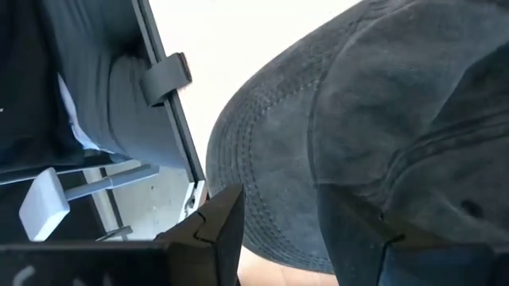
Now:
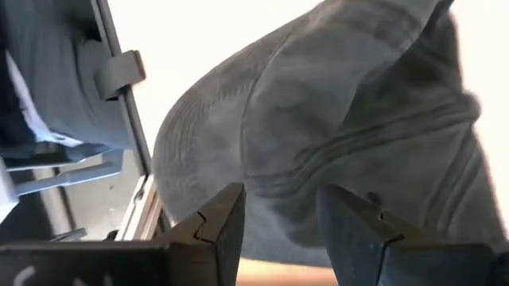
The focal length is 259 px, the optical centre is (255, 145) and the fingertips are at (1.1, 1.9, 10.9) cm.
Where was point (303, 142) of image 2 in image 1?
[388, 146]
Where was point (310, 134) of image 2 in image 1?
[395, 136]
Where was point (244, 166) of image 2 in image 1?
[314, 174]
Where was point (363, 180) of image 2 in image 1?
[455, 186]
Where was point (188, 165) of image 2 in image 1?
[246, 173]
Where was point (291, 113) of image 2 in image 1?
[372, 113]
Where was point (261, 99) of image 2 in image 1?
[332, 99]
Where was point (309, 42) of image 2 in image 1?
[398, 27]
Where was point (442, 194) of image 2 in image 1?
out of view
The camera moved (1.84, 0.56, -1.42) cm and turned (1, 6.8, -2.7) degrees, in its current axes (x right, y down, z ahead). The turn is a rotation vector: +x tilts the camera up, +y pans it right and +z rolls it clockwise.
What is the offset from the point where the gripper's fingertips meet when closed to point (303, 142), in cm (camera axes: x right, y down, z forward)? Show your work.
Match in image 1: (388, 146)
Lens distortion: small
Without the rotation = (388, 146) rotated by (-1, -6.8, 2.7) degrees = (351, 156)
Shift in x = 351 − 303 = 48 px
Pixels from centre = 351 − 255 = 96 px
Depth = (focal length × move right − pixels from centre × move ahead) ÷ shift = (259 × 1.84 − 96 × (-1.42)) ÷ 48 = (476.56 − (-136.32)) ÷ 48 = 612.88 ÷ 48 = 12.8 cm
Right of the camera = (x − centre x) × depth ÷ focal length = (303 − 255) × 12.8 ÷ 259 = 2.4 cm
Down from the camera = (y − centre y) × depth ÷ focal length = (142 − 145) × 12.8 ÷ 259 = -0.1 cm
Offset = (right, down, depth) − fingertips = (2.4, -0.1, 12.8) − (1.1, 1.9, 10.9) = (1.3, -2.0, 1.9) cm
Between the fingers? no
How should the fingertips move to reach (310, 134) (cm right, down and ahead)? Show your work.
Match in image 1: (395, 136)
Lens distortion: small
Without the rotation = (395, 136) rotated by (-1, -6.8, 2.7) degrees = (358, 146)
Shift in x = 358 − 310 = 48 px
Pixels from centre = 358 − 255 = 103 px
Depth = (focal length × move right − pixels from centre × move ahead) ÷ shift = (259 × 1.84 − 103 × (-1.42)) ÷ 48 = (476.56 − (-146.26)) ÷ 48 = 622.82 ÷ 48 = 13.0 cm
Right of the camera = (x − centre x) × depth ÷ focal length = (310 − 255) × 13.0 ÷ 259 = 2.8 cm
Down from the camera = (y − centre y) × depth ÷ focal length = (134 − 145) × 13.0 ÷ 259 = -0.6 cm
Offset = (right, down, depth) − fingertips = (2.8, -0.6, 13.0) − (1.1, 1.9, 10.9) = (1.7, -2.5, 2.1) cm
Between the fingers? no
